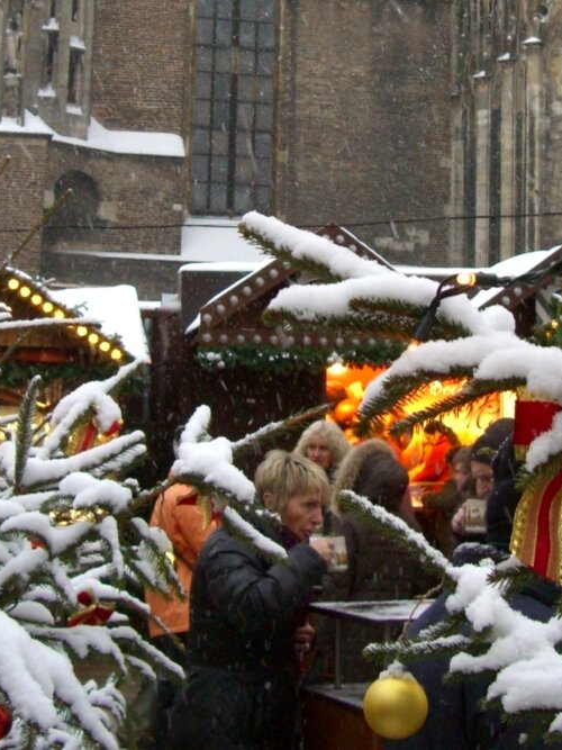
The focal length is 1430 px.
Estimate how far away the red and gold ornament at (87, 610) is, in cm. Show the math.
Opposite edges: (69, 616), (111, 616)
Physical size: about 7.9 cm
Size in pixels = 111 - 69 = 42 px
Depth = focal length * physical size / size in pixels = 1430 * 7.9 / 42 = 269.0 cm
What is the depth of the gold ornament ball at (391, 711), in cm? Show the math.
Opposite edges: (394, 675), (394, 740)
Physical size: about 8.6 cm
Size in pixels = 740 - 675 = 65 px
Depth = focal length * physical size / size in pixels = 1430 * 8.6 / 65 = 189.2 cm
